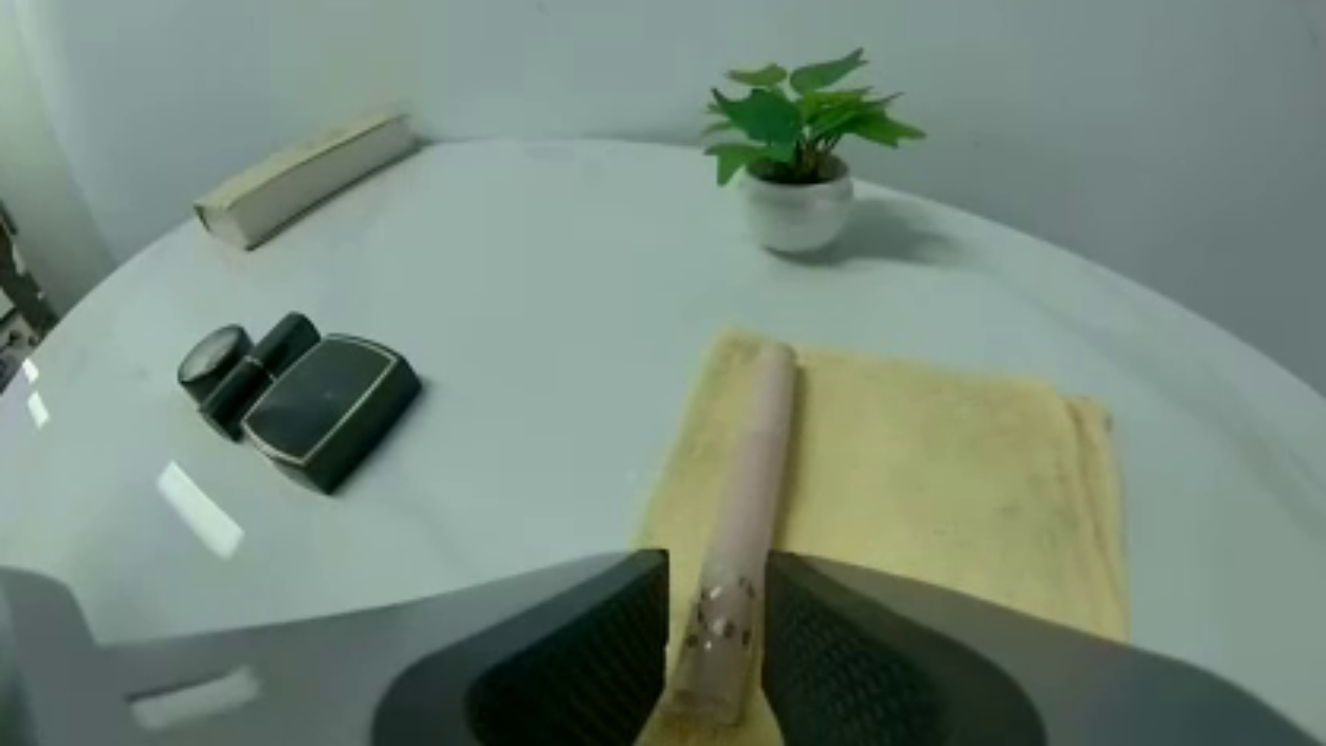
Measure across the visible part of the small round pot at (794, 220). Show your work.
True span ≈ 5.2 cm
Edge pixels: (747, 215), (851, 204)
Apparent span = √((851 - 747)² + (215 - 204)²) = 105 px
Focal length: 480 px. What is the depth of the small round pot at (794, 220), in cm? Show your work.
Depth = focal length × true span / apparent span = 480 × 5.2 / 105 = 23.8 cm
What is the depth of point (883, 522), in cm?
13.0
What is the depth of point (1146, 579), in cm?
11.0
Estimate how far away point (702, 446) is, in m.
0.161
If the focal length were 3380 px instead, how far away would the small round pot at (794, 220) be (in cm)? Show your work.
Depth = focal length × true span / apparent span = 3380 × 5.2 / 105 = 167.4 cm
